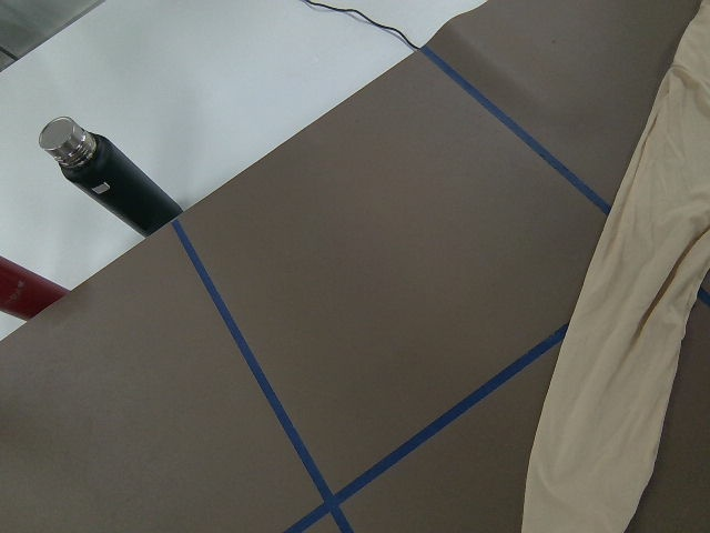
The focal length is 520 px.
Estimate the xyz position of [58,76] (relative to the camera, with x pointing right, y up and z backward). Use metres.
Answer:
(-0.591, 0.385, -1.022)

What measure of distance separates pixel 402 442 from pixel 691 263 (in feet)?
1.081

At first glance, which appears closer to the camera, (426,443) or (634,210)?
(426,443)

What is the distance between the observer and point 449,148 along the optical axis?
0.618 metres

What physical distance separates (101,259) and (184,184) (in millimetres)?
173

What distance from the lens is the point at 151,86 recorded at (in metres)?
0.945

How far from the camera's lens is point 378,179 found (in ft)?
2.046

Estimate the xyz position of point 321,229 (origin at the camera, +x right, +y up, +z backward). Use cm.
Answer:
(-4.1, 4.8, -61.5)

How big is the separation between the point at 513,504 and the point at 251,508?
0.249 metres

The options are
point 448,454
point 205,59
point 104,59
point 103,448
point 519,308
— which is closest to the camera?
point 448,454

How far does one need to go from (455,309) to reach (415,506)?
0.638 feet

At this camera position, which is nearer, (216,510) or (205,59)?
(216,510)

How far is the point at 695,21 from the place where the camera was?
1.980ft

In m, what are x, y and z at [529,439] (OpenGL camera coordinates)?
(0.161, -0.156, -0.476)

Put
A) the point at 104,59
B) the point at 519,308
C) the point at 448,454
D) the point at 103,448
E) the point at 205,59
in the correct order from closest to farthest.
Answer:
the point at 448,454 → the point at 519,308 → the point at 103,448 → the point at 205,59 → the point at 104,59

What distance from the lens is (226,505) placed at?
515mm

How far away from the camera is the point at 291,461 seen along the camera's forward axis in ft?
1.697

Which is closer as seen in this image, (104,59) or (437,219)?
(437,219)

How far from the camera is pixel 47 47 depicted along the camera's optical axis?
1.069 meters

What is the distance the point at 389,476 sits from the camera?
490 millimetres

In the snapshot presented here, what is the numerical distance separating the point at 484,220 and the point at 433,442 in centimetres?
24.3

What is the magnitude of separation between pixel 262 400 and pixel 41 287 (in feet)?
1.244

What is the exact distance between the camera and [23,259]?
840 mm
